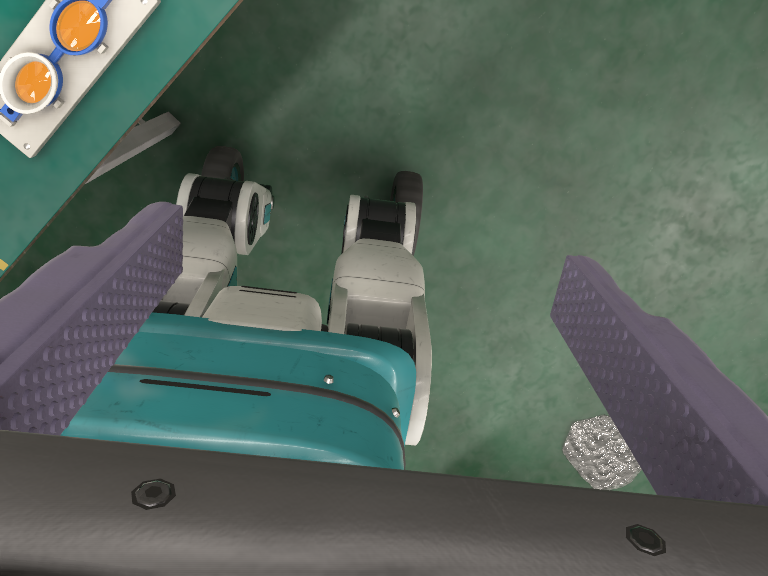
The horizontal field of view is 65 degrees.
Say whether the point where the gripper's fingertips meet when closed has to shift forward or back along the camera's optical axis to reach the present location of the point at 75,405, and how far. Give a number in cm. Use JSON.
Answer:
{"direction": "back", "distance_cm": 7.8}

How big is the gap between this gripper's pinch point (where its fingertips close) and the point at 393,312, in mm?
575

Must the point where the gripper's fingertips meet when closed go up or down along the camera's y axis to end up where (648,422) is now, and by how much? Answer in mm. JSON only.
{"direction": "down", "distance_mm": 40}

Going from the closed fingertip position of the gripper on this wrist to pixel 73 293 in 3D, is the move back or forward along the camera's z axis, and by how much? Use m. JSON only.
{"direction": "back", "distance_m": 0.076}

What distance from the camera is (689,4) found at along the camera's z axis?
4.152 ft

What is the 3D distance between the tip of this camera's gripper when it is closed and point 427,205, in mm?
1242

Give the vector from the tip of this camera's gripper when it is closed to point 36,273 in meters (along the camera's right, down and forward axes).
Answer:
(-0.076, 0.005, -0.070)

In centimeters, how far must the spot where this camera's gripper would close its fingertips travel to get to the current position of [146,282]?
7.4

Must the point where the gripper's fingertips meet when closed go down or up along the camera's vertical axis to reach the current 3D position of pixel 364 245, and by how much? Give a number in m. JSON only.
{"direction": "up", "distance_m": 0.052}

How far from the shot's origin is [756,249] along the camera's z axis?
4.894ft

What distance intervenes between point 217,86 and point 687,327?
1.296 meters

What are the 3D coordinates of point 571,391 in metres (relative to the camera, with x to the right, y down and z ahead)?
(0.510, 0.281, 1.651)

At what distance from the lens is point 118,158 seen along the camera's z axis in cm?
101.7

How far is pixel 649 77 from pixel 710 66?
5.16 inches

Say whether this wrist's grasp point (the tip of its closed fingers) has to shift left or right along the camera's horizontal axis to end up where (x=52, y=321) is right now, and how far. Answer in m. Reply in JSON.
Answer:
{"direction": "left", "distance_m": 0.063}

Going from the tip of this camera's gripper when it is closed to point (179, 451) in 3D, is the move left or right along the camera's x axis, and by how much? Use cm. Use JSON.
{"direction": "left", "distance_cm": 2.2}

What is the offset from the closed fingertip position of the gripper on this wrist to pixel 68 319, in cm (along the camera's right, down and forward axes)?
(-6.1, 1.5, -8.5)

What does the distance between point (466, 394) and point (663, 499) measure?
5.254 ft

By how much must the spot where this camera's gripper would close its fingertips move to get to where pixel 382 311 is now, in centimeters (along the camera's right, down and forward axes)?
(0.1, 3.9, 57.3)

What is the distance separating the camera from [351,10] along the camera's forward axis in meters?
1.259
